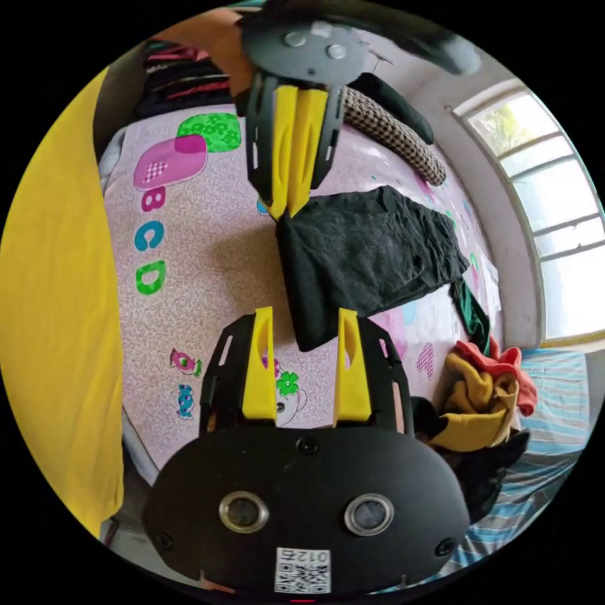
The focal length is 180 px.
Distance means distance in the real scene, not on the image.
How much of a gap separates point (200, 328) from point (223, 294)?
5.0 cm

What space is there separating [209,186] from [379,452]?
0.33 meters

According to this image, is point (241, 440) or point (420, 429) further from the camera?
point (420, 429)

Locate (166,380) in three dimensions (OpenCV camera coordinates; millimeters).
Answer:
(-166, 88, 163)

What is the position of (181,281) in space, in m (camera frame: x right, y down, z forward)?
(-0.150, -0.032, 0.184)

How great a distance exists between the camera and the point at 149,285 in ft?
0.54

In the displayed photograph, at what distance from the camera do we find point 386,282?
0.28 meters

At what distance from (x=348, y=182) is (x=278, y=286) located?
285 mm

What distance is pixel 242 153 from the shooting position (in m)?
0.23

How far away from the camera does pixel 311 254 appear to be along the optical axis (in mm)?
219

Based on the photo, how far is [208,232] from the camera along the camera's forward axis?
8.01 inches

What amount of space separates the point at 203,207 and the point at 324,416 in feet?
1.18

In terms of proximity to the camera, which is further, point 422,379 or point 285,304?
point 422,379

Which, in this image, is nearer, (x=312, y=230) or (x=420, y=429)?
(x=312, y=230)

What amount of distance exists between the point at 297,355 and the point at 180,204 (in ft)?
0.90

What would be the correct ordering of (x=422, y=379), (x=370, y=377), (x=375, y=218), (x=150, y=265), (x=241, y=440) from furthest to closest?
1. (x=422, y=379)
2. (x=375, y=218)
3. (x=150, y=265)
4. (x=370, y=377)
5. (x=241, y=440)

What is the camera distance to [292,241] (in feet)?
0.66

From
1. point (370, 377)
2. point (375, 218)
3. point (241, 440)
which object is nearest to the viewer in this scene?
point (241, 440)

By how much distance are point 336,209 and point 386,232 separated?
0.12 metres

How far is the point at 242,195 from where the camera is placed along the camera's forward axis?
228 mm

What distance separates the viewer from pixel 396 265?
304mm

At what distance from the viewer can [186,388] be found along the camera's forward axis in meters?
0.17

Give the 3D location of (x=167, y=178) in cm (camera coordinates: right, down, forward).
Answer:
(-21.1, -19.8, 17.7)
